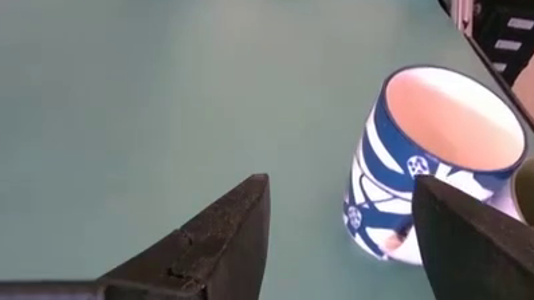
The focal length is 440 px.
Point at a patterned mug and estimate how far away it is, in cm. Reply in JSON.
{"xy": [434, 158], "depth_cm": 21.1}
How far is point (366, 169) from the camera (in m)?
0.25
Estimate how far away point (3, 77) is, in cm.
31.9
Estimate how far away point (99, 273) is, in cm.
23.5
